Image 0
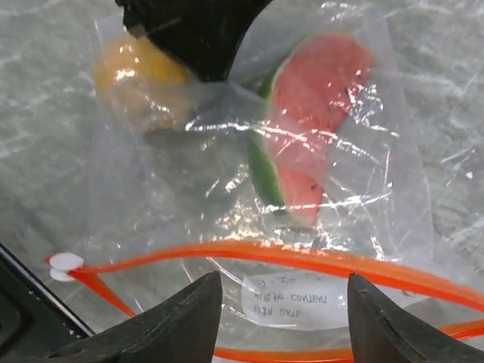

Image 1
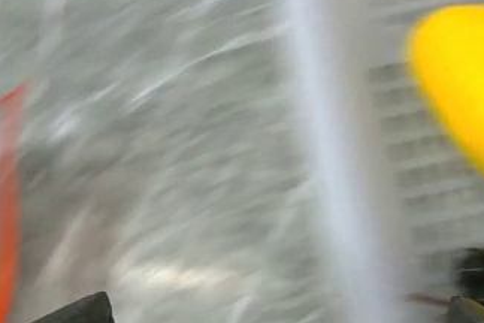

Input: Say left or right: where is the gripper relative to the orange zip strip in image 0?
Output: left
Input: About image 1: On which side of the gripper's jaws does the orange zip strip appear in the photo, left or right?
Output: left
